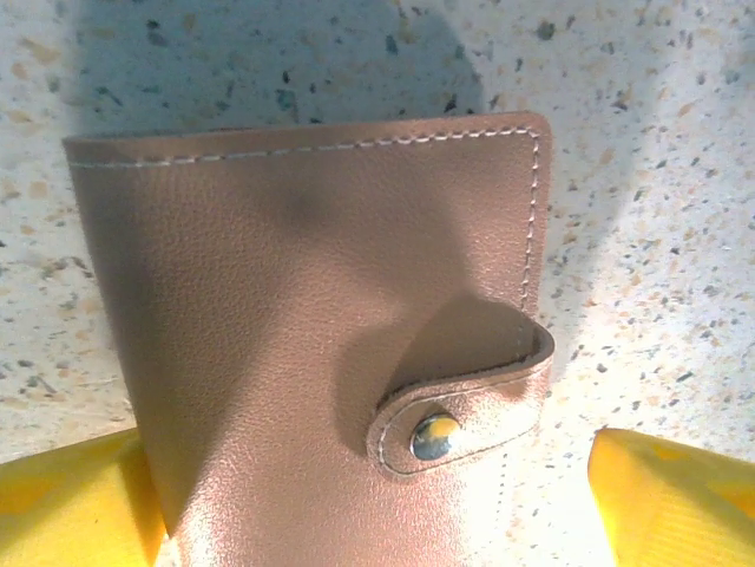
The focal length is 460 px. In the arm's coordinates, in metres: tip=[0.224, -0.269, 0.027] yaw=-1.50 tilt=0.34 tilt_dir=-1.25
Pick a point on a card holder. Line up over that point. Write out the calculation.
Card holder: pixel (307, 295)
Where the gripper would land: (383, 451)
Gap right in the picture ≈ -0.014 m
Gap up in the picture ≈ 0.039 m
Picture right, in the arm's axes = (cos(yaw), sin(yaw)) = (cos(-1.50), sin(-1.50)) = (0.071, -0.997)
Picture up, in the arm's axes = (-sin(yaw), cos(yaw)) = (0.997, 0.071)
Move = gap right × picture right + gap up × picture up = -0.014 × (0.071, -0.997) + 0.039 × (0.997, 0.071) = (0.038, 0.017) m
Goal = tip + move = (0.224, -0.269) + (0.038, 0.017) = (0.262, -0.252) m
Distance to move = √(0.038² + 0.017²) = 0.042 m
Already lined up (within 0.02 m)? 0.042 ≥ 0.02, so no
